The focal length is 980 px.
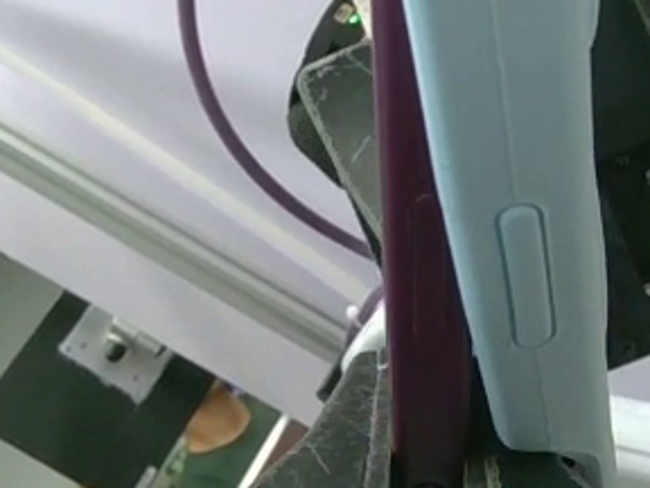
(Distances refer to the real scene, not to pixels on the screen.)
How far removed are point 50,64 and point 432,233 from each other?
89.9 cm

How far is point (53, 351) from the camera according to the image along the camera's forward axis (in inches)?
49.01

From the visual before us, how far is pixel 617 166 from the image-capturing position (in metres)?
0.246

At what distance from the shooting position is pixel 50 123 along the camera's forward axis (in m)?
0.977

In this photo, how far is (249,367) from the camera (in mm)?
1115

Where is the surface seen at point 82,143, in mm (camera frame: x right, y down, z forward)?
(-228, -96, 970)

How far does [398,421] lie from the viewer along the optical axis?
4.05 inches

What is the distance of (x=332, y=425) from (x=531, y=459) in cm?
2.4

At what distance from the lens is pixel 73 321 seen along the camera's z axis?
1.262 metres

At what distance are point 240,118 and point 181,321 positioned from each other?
0.320m

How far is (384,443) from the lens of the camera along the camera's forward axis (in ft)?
0.343

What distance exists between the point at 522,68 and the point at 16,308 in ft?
12.758

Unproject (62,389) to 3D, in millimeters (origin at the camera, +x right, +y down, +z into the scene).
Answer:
(-315, 177, 1232)

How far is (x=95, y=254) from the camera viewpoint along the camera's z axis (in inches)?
43.66

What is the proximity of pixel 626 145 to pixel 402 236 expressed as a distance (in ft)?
0.538

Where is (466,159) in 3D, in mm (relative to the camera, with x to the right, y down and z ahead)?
(12, -7, 79)

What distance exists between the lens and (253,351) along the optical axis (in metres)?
1.092
